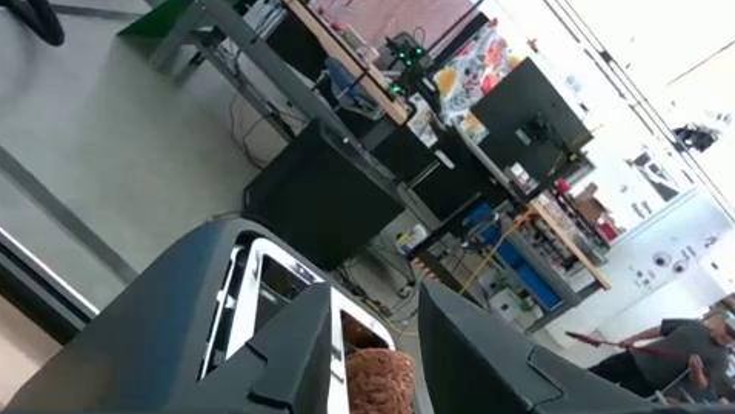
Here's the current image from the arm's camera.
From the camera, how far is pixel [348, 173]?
2.210 m.
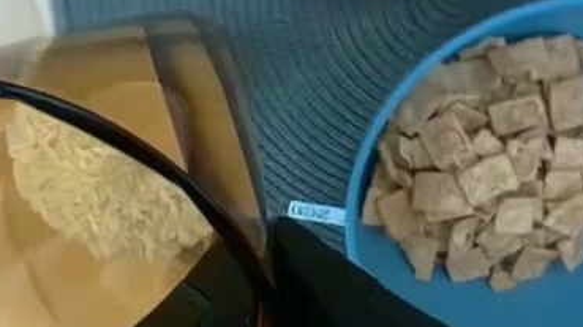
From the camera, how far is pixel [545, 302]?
0.245 m.
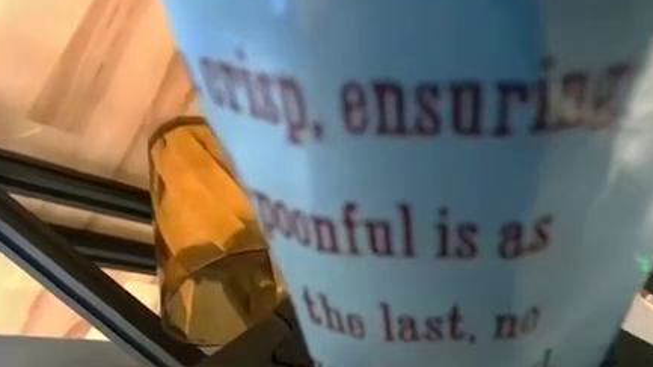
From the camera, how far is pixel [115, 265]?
0.436 m.
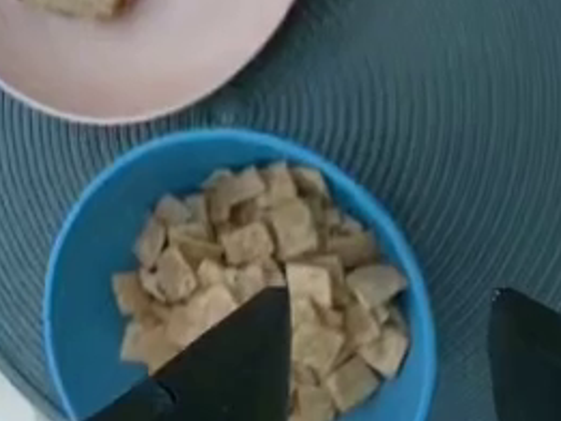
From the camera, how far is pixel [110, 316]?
0.296 m.
